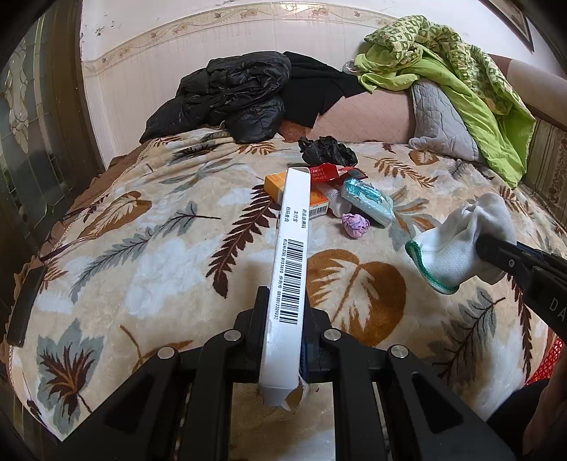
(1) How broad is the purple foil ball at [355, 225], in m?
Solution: Approximately 0.033 m.
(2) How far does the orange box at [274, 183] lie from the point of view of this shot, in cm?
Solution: Maybe 31.0 cm.
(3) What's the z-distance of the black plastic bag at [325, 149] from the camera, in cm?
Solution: Around 34.6 cm.
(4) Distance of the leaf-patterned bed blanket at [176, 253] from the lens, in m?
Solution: The depth is 0.225 m.
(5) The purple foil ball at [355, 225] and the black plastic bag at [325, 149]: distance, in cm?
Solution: I get 17.2 cm.
